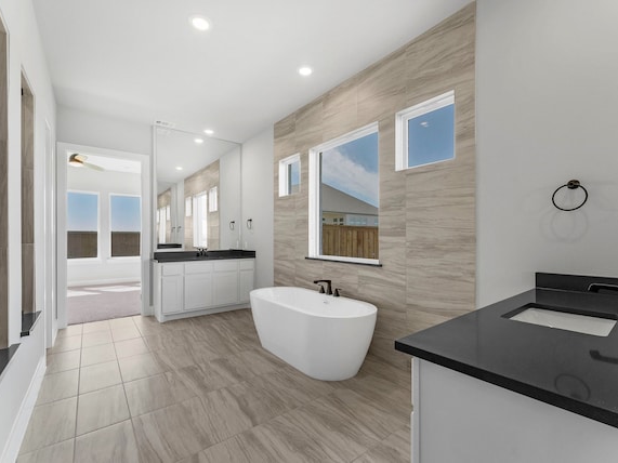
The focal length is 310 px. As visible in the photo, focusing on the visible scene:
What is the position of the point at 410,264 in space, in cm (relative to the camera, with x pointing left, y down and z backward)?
(-86, 28, -259)

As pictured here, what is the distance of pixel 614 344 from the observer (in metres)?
0.88

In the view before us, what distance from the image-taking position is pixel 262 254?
471 cm

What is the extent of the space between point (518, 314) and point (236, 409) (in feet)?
5.89

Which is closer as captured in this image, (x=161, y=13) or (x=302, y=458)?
(x=302, y=458)

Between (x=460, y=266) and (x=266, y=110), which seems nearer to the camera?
(x=460, y=266)

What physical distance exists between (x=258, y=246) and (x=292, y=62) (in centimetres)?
274

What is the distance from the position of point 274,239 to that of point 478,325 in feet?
11.5

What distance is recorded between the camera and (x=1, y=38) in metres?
1.59

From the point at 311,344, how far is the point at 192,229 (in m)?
3.21

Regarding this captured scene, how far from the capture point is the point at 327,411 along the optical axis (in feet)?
6.72

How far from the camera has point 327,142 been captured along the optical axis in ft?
11.5

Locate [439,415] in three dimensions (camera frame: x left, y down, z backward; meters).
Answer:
(-0.35, 0.50, -0.83)

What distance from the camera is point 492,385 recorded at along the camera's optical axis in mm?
739

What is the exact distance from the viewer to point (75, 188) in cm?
670

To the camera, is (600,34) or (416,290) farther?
(416,290)

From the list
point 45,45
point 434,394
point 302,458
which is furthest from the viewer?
point 45,45

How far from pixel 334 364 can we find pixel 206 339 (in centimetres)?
173

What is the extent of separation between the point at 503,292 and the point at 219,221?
420 cm

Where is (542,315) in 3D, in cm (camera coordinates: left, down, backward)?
(-108, 39, -143)

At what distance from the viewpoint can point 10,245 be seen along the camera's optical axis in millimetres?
1657

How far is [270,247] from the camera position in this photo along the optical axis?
453 cm

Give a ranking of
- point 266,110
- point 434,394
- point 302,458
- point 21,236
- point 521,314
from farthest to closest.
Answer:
point 266,110, point 21,236, point 302,458, point 521,314, point 434,394
